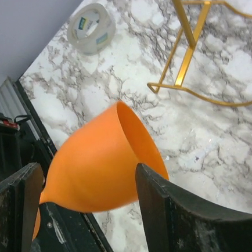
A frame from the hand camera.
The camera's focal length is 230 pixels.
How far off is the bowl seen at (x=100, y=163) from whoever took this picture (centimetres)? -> 16.3 centimetres.
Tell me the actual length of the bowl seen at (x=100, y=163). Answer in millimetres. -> 118 millimetres.
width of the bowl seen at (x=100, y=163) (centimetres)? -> 7.2 centimetres.
